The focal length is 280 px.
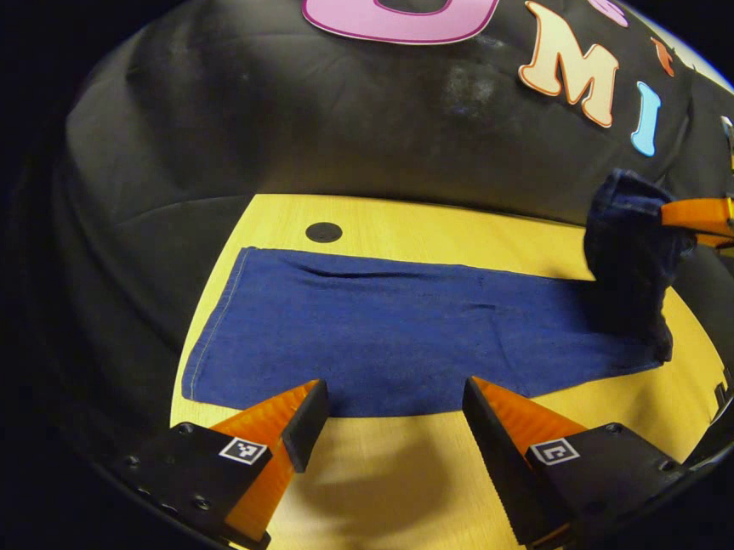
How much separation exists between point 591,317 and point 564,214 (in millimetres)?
354

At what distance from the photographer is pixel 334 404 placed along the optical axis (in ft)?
0.633

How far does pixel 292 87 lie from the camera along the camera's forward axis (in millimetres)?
300

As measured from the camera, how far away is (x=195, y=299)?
1.702 feet

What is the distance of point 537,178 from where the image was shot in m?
0.442

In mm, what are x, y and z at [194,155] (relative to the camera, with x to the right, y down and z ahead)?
(-301, -224, 352)

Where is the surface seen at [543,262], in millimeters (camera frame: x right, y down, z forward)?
(304, -25, 401)

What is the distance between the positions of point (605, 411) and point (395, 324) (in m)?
0.281

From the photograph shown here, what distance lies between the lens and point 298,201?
1.459ft

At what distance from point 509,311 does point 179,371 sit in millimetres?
363

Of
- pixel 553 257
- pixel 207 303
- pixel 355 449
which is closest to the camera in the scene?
pixel 355 449

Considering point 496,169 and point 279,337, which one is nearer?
point 279,337

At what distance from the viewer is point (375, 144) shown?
394 millimetres

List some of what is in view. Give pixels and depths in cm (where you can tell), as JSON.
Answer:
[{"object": "yellow wooden table", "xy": [400, 484]}, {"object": "black cloth wall", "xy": [332, 126], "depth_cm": 36.2}]

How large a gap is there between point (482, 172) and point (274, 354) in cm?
46.9

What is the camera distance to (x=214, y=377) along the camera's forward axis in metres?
0.190

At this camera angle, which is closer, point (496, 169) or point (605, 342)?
point (605, 342)

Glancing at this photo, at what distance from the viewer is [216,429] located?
3.24 inches
